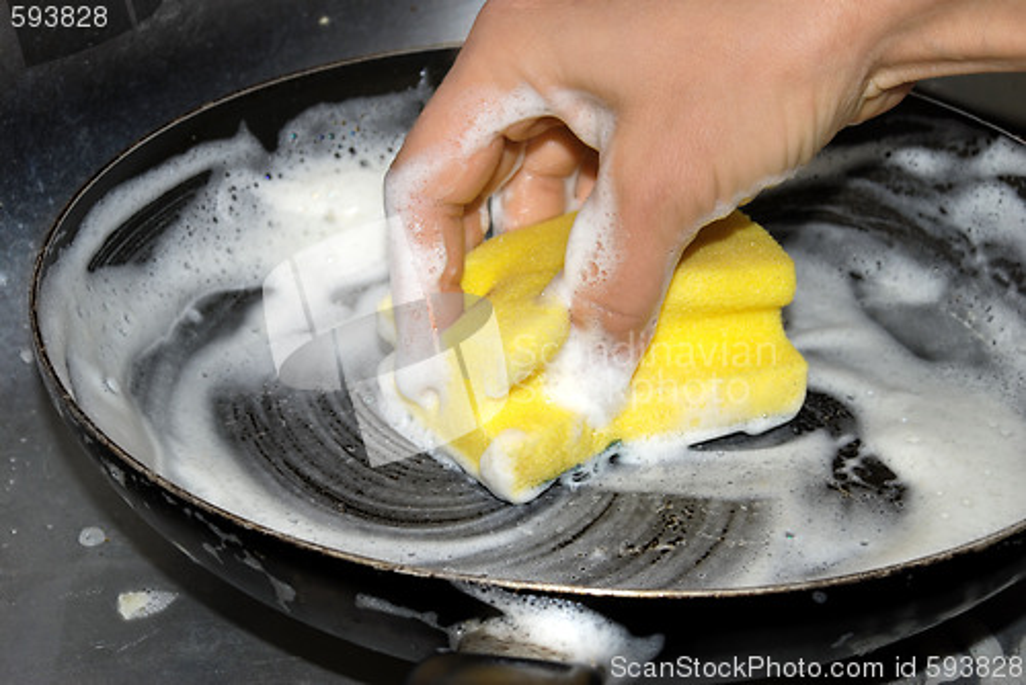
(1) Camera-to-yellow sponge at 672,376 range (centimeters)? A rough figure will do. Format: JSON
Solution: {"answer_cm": 47}
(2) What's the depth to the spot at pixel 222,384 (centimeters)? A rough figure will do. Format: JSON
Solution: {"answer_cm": 50}
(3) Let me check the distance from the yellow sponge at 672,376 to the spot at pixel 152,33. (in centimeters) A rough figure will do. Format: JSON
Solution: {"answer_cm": 19}
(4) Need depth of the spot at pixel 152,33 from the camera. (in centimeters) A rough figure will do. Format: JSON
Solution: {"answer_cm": 55}
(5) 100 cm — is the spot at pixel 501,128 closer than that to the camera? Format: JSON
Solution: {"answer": true}
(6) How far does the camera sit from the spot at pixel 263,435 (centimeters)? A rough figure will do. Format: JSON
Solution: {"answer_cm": 48}
